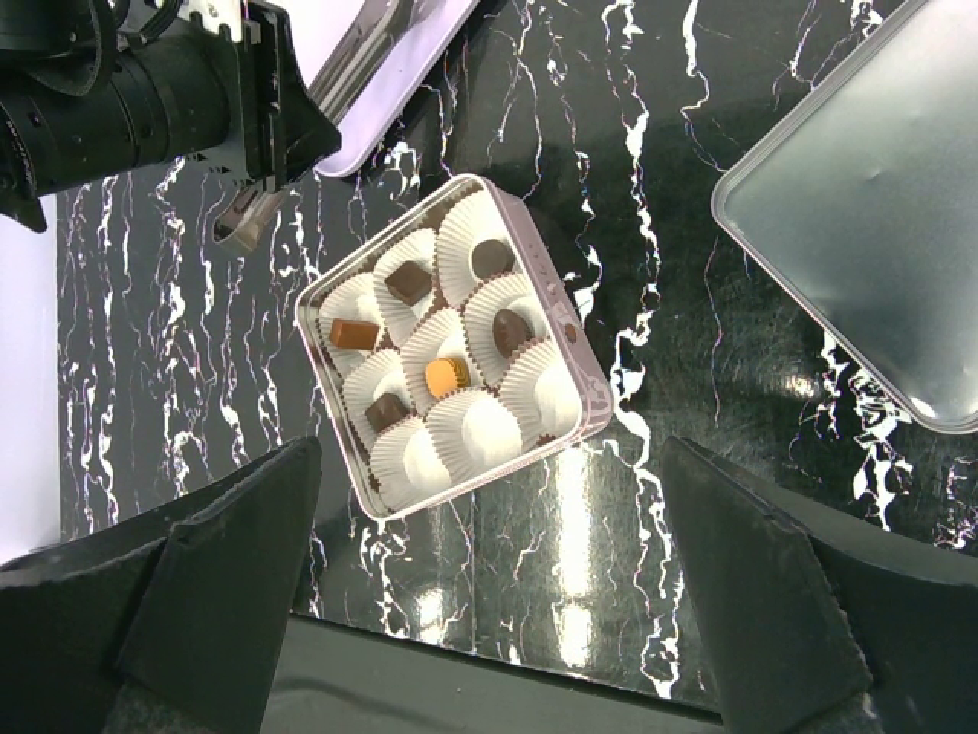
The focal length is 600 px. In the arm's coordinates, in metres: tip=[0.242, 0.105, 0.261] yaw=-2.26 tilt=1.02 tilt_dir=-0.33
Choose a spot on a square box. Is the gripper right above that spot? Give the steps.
Square box: pixel (592, 424)
Where the gripper would land: (693, 423)
Error right in the image ≈ -0.053 m
Error up in the image ≈ 0.000 m
Image right, in the arm's axes = (cos(yaw), sin(yaw)) = (cos(-2.26), sin(-2.26)) = (-0.636, -0.772)
Image up, in the arm's axes = (-sin(yaw), cos(yaw)) = (0.772, -0.636)
Move = error right × image right + error up × image up = -0.053 × (-0.636, -0.772) + 0.000 × (0.772, -0.636) = (0.034, 0.041) m
Target = tip + move = (0.242, 0.105) + (0.034, 0.041) = (0.276, 0.146) m
Length of the move = √(0.034² + 0.041²) = 0.053 m
Lined up (within 0.02 m)? 0.053 ≥ 0.02, so no
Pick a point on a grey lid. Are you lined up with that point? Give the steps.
Grey lid: pixel (871, 201)
Where the gripper would land: (693, 423)
Error right in the image ≈ 0.098 m
Error up in the image ≈ 0.121 m
Image right, in the arm's axes = (cos(yaw), sin(yaw)) = (cos(-2.26), sin(-2.26)) = (-0.636, -0.772)
Image up, in the arm's axes = (-sin(yaw), cos(yaw)) = (0.772, -0.636)
Move = error right × image right + error up × image up = 0.098 × (-0.636, -0.772) + 0.121 × (0.772, -0.636) = (0.031, -0.153) m
Target = tip + move = (0.242, 0.105) + (0.031, -0.153) = (0.273, -0.048) m
Length of the move = √(0.031² + (-0.153)²) = 0.156 m
Lined up (within 0.02 m)? 0.156 ≥ 0.02, so no
